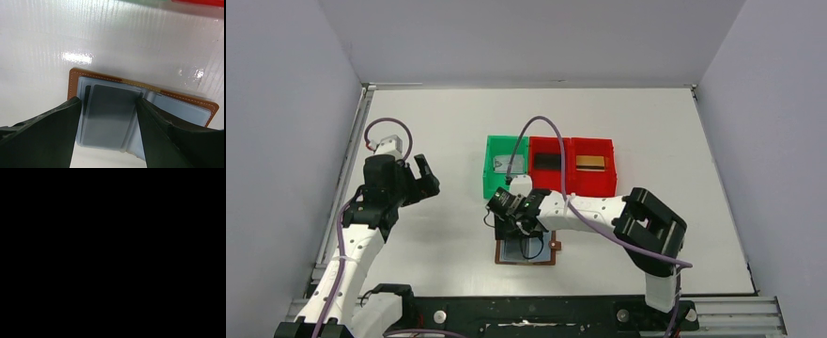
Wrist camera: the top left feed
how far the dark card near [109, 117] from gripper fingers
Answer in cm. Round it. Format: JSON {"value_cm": 2}
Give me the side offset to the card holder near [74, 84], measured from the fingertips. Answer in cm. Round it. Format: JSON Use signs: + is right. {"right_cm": -4}
